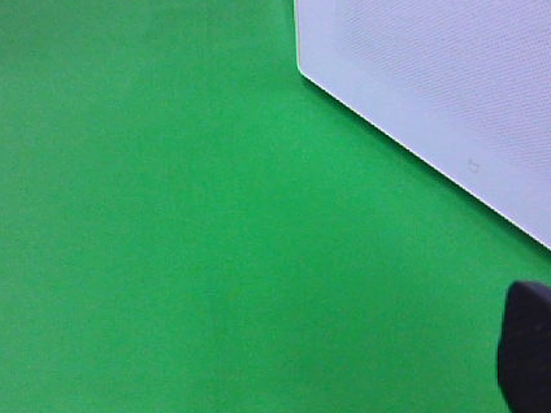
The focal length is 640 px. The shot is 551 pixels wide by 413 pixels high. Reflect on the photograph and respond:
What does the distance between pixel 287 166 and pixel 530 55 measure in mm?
182

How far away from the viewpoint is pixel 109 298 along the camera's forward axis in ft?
1.289

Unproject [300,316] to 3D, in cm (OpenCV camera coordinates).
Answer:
(1.4, 6.3, 37.8)

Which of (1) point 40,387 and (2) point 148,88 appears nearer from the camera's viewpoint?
(1) point 40,387

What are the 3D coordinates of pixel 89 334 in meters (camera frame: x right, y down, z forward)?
(-0.109, 0.075, 0.379)

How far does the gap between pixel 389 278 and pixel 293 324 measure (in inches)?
2.55

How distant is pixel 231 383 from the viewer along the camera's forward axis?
0.356 meters

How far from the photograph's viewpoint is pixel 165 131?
0.476 metres

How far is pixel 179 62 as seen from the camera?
52.4 cm

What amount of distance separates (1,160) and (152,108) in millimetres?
118

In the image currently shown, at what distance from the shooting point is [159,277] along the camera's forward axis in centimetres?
39.9

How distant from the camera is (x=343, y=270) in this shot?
0.395m

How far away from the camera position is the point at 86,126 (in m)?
0.485

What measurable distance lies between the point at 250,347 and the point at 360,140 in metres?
0.172

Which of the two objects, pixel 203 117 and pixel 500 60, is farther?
pixel 203 117

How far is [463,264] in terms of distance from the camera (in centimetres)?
39.5

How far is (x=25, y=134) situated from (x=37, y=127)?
1.0 cm

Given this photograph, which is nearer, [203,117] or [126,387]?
[126,387]

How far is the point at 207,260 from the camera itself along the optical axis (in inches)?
15.93

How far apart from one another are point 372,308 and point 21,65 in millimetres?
361

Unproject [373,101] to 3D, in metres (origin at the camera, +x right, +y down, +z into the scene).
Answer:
(0.067, -0.072, 0.438)
